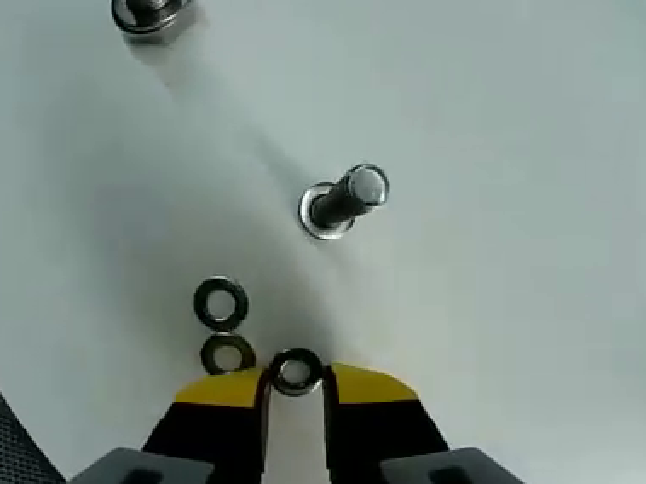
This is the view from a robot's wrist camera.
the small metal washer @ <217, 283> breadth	1.9 cm
